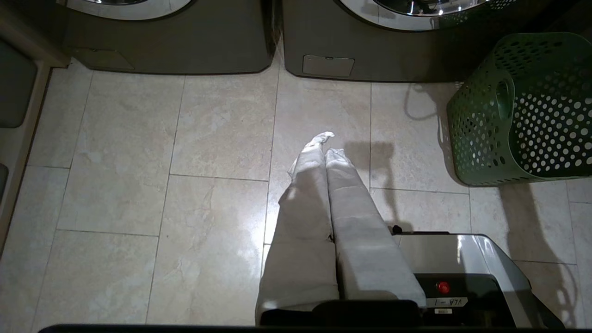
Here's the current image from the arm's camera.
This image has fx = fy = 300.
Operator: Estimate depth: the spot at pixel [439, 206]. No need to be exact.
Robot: Roughly 1006mm
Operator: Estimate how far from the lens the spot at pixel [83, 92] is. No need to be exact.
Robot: Roughly 1102mm
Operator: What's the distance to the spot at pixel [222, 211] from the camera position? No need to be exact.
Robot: Roughly 1005mm
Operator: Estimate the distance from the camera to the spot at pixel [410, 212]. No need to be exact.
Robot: Roughly 1002mm
